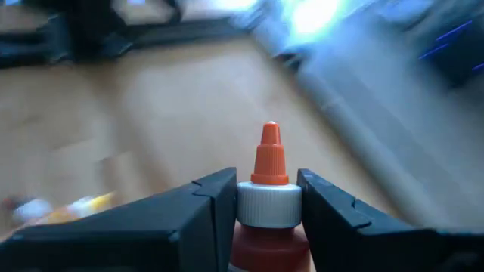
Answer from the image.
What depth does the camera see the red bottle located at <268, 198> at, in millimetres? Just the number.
87
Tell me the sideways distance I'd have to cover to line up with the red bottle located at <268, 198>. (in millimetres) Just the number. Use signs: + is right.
-3
